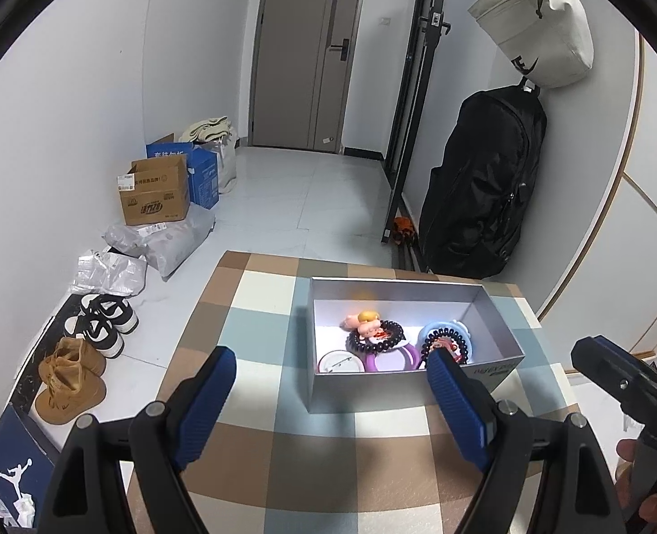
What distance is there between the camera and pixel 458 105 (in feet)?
2.646

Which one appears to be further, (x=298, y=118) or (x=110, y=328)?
(x=298, y=118)

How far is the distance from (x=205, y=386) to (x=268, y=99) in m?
2.585

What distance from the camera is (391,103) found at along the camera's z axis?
2070 mm

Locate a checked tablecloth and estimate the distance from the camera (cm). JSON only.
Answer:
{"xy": [312, 460], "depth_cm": 16.8}

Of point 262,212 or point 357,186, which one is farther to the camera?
point 357,186

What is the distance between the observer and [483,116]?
0.428 meters

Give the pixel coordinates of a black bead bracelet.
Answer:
(376, 339)

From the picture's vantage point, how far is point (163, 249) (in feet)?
2.787

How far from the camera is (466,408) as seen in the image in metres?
0.070

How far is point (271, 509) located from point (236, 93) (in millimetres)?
2585

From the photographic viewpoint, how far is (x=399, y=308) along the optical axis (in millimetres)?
270

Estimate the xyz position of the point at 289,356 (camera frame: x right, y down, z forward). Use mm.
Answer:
(-36, 81, 243)

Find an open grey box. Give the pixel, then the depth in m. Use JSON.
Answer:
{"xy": [403, 394], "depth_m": 0.193}

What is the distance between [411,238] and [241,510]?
117.6 cm

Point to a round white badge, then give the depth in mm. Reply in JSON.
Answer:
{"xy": [342, 362], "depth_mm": 240}

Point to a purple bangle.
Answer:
(394,361)

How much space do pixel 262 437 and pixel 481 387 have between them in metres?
0.168

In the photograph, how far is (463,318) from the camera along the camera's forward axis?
0.943ft

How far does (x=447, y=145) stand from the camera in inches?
22.18

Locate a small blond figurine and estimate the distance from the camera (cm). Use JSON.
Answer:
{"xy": [363, 321], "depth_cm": 25.4}

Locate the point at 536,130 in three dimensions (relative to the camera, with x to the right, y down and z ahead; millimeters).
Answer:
(393, -267, 369)
